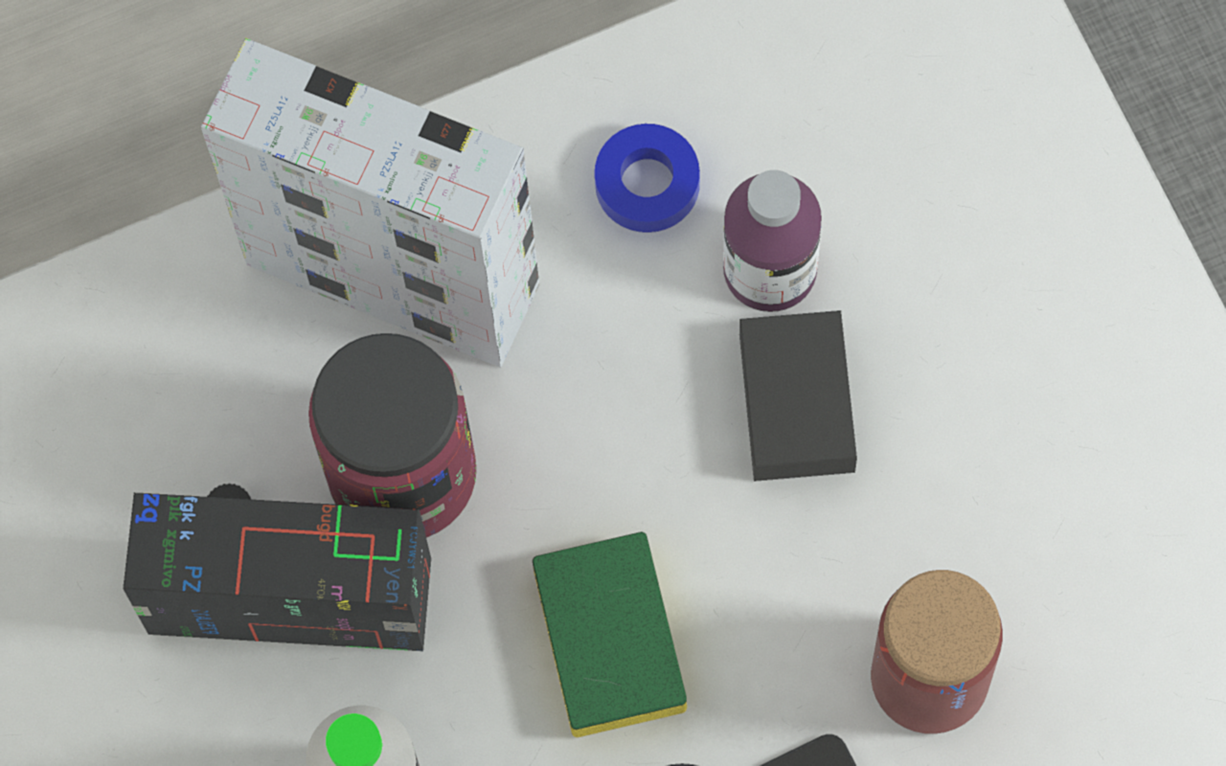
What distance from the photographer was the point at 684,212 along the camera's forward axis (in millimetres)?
2266

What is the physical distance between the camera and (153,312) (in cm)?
226.4

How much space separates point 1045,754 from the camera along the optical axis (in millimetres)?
2167

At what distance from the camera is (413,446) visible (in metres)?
2.087

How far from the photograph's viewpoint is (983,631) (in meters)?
2.063

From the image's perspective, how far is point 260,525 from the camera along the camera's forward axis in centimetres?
211.2

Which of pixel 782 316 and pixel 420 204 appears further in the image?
pixel 782 316

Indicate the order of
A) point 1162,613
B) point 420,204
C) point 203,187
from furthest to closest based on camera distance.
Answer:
point 203,187 > point 1162,613 > point 420,204

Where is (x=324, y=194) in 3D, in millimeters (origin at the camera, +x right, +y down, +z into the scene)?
(-160, -105, 2082)

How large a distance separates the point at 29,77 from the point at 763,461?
534 mm

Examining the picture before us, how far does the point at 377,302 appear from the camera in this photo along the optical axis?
2.228 meters

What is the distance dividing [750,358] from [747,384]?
0.64 inches

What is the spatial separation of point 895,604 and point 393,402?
0.989 ft

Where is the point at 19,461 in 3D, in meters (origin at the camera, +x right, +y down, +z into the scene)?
(-0.354, 0.047, 2.236)

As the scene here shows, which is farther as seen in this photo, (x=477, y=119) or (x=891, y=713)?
(x=477, y=119)

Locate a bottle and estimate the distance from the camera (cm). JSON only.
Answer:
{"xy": [771, 241], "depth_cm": 216.5}

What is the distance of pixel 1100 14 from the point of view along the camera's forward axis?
3.339 m

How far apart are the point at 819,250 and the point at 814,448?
139 mm
